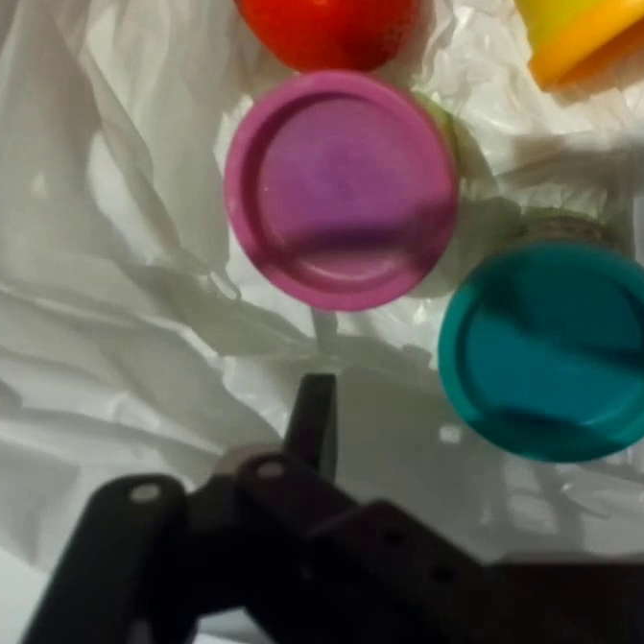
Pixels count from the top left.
<question>how wide would u say the pink-lidded tub at pixel (343,187) is
Options: 7.9 cm | 5.0 cm</question>
<answer>5.0 cm</answer>
<question>How far do you reckon the pink-lidded tub at pixel (343,187) is from the yellow tub at pixel (603,2)?
Options: 6.2 cm | 13.0 cm | 3.0 cm</question>
<answer>6.2 cm</answer>
<question>depth from camera for the pink-lidded tub at pixel (343,187)
Options: 6.9 cm | 15.1 cm</question>
<answer>15.1 cm</answer>
